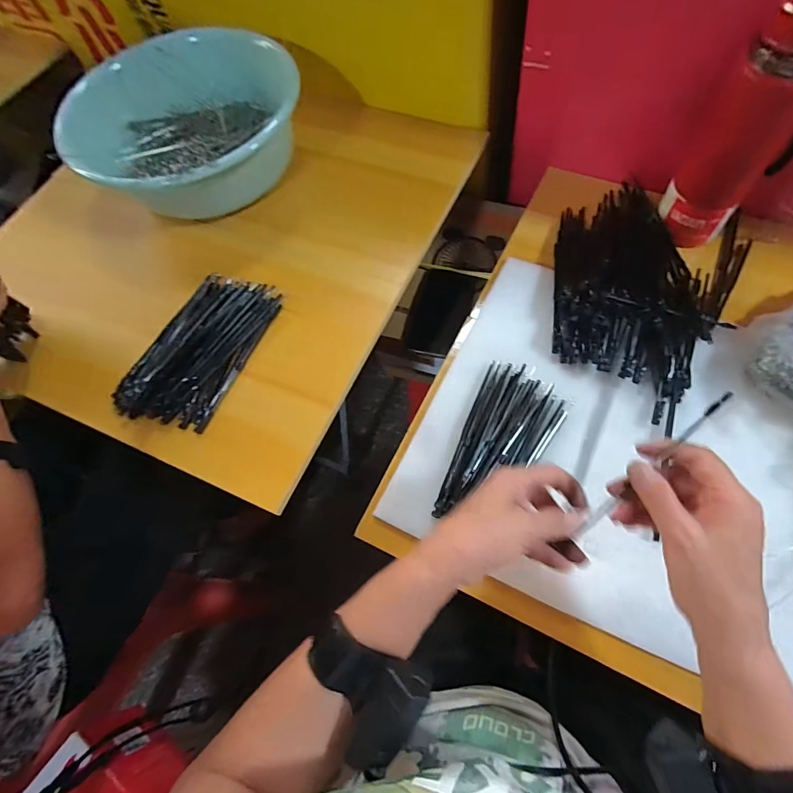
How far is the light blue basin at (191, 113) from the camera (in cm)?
61.7
